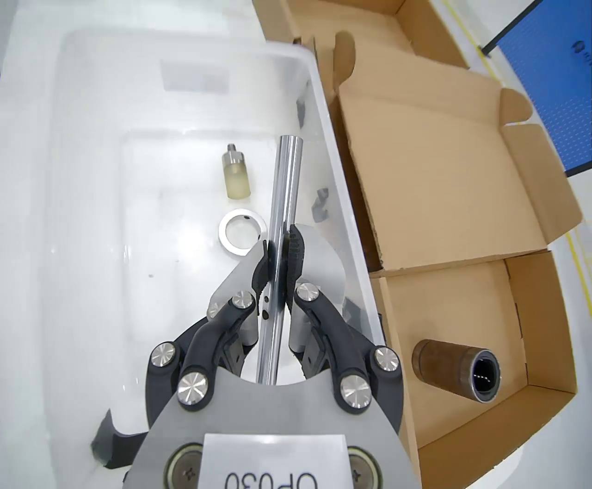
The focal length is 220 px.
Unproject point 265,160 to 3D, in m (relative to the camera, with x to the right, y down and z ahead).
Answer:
(-0.026, -0.091, 0.261)

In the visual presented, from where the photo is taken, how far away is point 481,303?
31.1cm

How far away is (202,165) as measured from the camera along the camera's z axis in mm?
241

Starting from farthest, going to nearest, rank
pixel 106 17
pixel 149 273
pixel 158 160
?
pixel 106 17, pixel 158 160, pixel 149 273

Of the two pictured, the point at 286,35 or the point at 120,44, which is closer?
the point at 120,44

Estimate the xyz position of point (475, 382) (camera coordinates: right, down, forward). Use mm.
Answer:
(199, 151, 215)

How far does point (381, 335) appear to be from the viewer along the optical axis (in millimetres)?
154

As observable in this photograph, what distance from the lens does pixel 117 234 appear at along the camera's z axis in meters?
0.207

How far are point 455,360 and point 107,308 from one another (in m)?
0.339

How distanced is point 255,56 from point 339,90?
111 mm

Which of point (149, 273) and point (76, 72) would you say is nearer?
point (76, 72)

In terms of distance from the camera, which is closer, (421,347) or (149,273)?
(149,273)

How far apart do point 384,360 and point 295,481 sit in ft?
0.132

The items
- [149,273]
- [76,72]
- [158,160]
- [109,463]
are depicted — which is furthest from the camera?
[158,160]

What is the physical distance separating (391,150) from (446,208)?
0.093m

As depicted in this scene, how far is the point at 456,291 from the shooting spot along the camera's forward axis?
302mm

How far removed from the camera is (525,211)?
0.293m

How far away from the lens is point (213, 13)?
0.293m

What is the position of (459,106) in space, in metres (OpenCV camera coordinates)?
(0.258, -0.196, 0.309)

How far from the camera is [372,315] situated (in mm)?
157

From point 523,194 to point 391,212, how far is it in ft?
0.864

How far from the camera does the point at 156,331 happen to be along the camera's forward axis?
198mm

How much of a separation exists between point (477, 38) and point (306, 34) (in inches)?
120.04
